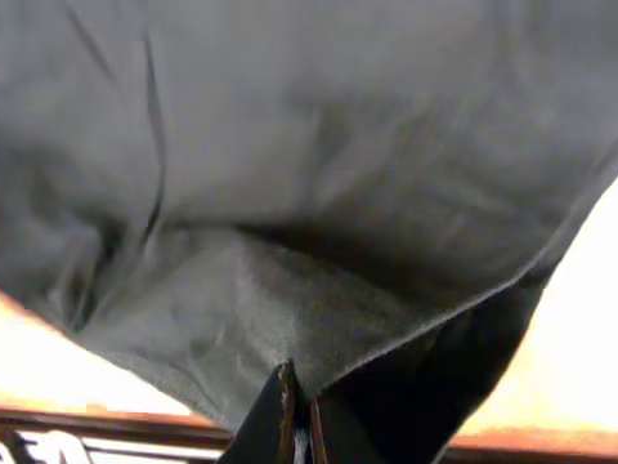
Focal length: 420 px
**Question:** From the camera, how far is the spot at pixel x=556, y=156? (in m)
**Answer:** 0.182 metres

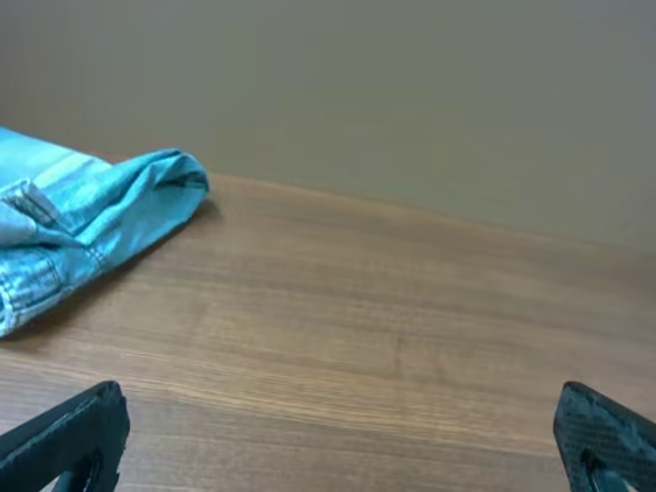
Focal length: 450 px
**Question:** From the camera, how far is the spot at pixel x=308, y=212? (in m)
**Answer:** 0.560 metres

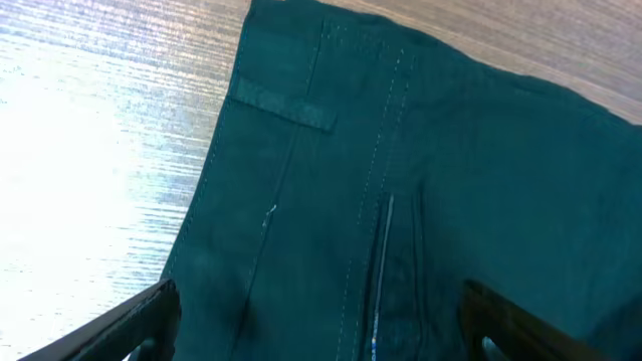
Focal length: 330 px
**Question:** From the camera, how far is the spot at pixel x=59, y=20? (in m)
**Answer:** 0.159 metres

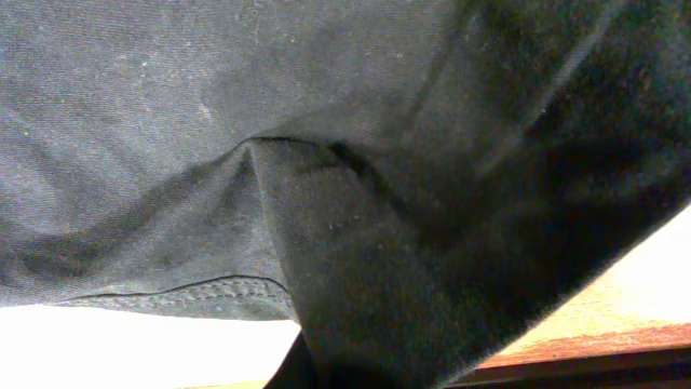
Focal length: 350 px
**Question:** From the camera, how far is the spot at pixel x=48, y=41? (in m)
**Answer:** 0.073 metres

